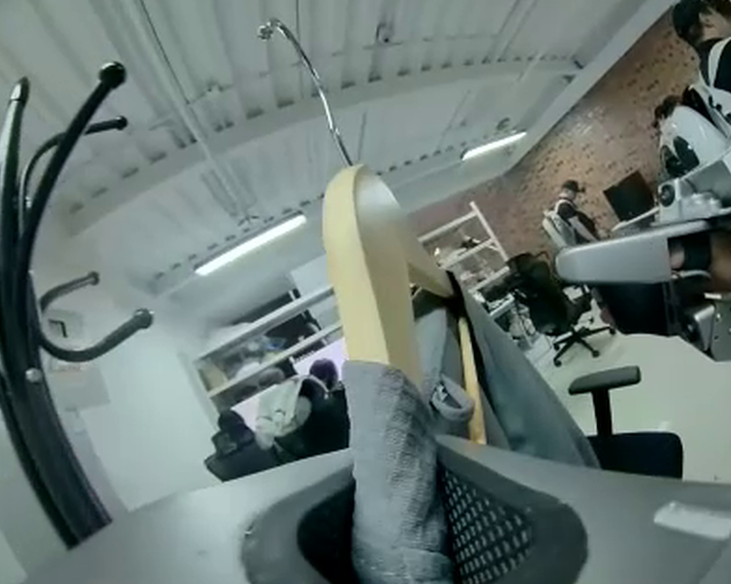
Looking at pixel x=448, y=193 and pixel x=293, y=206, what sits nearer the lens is pixel x=293, y=206.
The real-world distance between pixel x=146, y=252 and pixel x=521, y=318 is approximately 4.01 meters.
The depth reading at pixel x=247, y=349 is 3.42 meters.
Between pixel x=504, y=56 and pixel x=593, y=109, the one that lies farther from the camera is pixel x=593, y=109.
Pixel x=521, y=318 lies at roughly 2.96 meters from the camera.
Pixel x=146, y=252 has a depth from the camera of 2.35 meters.
